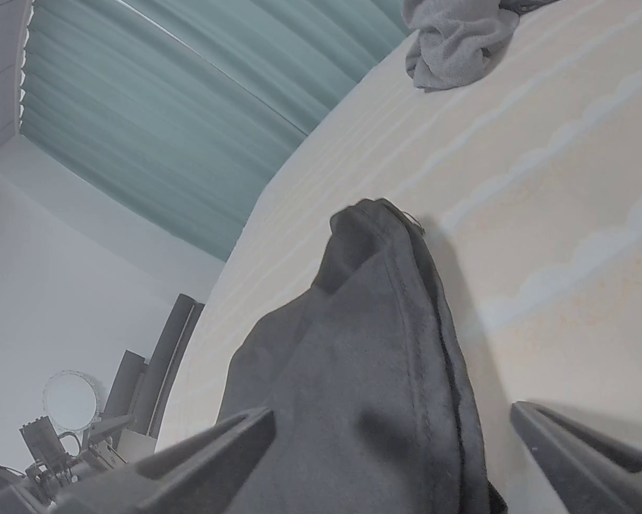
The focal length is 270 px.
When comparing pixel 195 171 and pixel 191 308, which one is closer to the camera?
pixel 195 171

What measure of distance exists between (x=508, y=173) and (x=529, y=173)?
16 millimetres

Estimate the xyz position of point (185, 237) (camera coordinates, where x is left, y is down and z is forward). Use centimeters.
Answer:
(129.1, -19.0, 254.7)

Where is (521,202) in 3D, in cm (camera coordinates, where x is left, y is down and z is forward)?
(-10.4, -3.1, 11.8)

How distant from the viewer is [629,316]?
5.3cm

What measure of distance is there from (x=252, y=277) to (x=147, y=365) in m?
2.111

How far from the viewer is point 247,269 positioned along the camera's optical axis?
2.133 feet

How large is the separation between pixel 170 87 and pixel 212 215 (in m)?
1.050

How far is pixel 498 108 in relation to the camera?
17.4 centimetres

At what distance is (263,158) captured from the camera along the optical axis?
1.810 m

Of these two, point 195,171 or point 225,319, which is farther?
point 195,171

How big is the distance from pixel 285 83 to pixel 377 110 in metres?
1.203

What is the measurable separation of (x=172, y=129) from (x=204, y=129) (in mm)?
258

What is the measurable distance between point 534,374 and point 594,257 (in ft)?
0.175

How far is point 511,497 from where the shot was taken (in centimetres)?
5.7

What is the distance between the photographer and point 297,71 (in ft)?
4.470

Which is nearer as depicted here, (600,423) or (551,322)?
(600,423)

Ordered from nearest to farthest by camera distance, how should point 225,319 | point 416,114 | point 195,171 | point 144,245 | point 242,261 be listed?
1. point 416,114
2. point 225,319
3. point 242,261
4. point 195,171
5. point 144,245

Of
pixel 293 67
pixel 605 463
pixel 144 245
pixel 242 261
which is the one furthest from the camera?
pixel 144 245

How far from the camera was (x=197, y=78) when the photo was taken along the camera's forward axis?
4.796 ft

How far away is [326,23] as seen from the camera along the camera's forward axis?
1153 millimetres

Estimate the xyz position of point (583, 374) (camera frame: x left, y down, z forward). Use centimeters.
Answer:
(-8.6, 3.9, 5.9)

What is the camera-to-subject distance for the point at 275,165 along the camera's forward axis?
1832 mm
